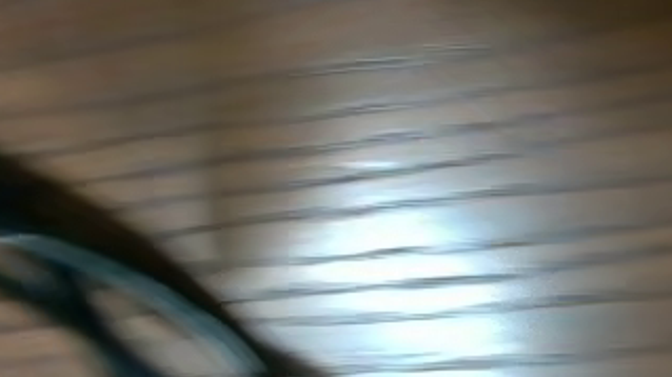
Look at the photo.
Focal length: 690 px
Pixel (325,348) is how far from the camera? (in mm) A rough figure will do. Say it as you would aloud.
One hundred twenty-three millimetres
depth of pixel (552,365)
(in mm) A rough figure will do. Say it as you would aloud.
One hundred sixteen millimetres
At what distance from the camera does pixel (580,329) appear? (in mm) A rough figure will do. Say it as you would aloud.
One hundred twelve millimetres
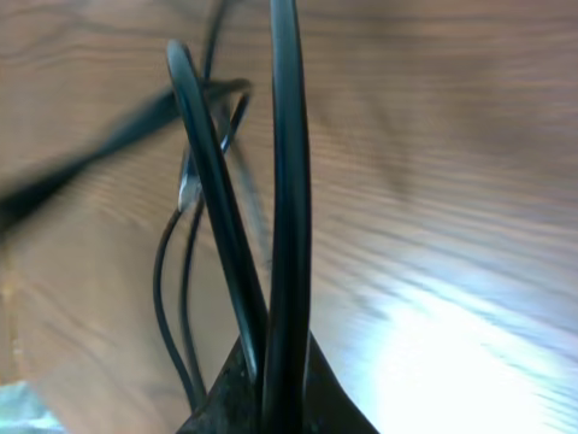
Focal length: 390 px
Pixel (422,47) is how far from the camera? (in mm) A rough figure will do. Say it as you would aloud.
Two hundred forty-nine millimetres
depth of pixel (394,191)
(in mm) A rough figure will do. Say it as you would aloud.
Two hundred seventy-two millimetres
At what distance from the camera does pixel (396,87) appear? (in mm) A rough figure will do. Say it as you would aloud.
Two hundred sixty-two millimetres
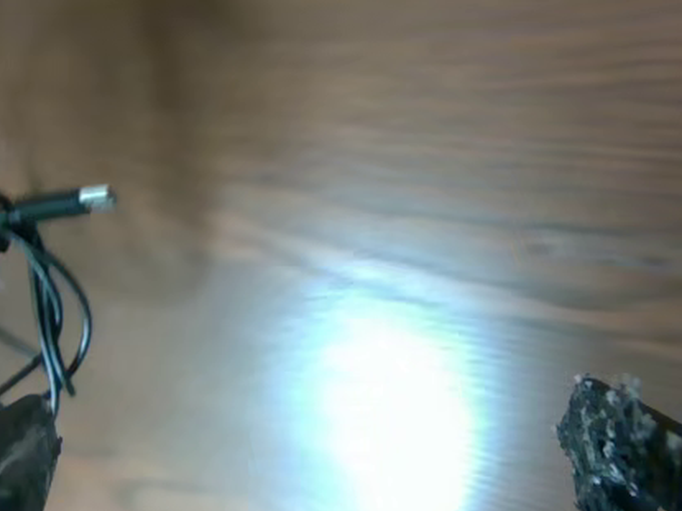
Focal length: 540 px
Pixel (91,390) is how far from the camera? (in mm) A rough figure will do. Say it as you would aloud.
Four hundred three millimetres
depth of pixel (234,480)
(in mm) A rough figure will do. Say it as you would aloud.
Three hundred seventy-five millimetres
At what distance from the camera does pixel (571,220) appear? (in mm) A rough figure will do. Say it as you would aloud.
Two hundred fifty-one millimetres
